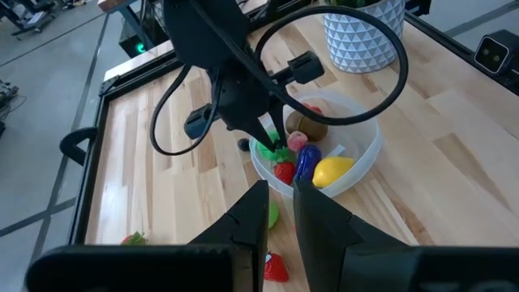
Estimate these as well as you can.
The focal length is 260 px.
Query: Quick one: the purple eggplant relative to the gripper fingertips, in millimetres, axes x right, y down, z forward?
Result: (59, -10, 257)
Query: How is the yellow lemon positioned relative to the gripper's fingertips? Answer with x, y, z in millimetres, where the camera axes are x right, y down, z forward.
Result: (80, 5, 221)
